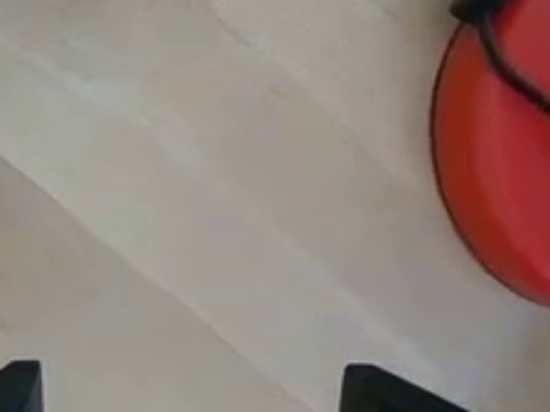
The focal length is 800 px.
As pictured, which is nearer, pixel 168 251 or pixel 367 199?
pixel 168 251

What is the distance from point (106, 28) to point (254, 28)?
0.057 m

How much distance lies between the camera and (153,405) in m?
0.289

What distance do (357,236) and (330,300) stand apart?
2.8 centimetres

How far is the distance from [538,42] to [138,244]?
170mm

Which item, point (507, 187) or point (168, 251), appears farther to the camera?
point (507, 187)

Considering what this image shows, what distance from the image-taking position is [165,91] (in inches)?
11.71

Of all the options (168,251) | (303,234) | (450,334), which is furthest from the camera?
(450,334)

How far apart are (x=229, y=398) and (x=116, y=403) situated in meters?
0.044

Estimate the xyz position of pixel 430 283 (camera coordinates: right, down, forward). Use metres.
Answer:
(0.061, 0.032, 0.338)

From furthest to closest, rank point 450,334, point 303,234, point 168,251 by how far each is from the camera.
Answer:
point 450,334 > point 303,234 > point 168,251

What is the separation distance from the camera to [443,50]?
1.133 feet

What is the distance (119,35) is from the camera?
0.956 feet

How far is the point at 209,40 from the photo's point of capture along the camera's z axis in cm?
30.5

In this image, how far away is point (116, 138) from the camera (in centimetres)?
28.9

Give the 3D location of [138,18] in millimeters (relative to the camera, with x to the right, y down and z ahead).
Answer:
(-51, -69, 295)

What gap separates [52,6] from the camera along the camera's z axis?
28.3cm

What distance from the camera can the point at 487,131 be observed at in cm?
32.3

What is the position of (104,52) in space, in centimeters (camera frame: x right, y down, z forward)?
(-6.2, -5.6, 28.9)

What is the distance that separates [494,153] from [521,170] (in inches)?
0.50

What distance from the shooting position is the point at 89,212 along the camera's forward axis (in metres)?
0.284

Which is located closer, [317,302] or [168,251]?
[168,251]

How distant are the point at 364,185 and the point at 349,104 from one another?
3.2 cm
